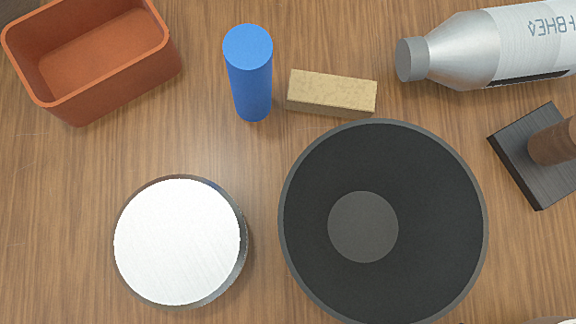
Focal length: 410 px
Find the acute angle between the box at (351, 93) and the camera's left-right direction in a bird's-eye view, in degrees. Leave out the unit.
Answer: 8
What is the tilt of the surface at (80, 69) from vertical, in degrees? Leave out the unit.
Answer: 90
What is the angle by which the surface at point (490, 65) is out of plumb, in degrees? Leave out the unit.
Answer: 43
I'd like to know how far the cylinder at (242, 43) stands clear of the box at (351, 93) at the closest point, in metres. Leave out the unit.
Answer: 0.01
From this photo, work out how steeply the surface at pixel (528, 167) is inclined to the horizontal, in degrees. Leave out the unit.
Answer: 0
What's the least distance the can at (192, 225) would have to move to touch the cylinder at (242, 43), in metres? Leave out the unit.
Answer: 0.05
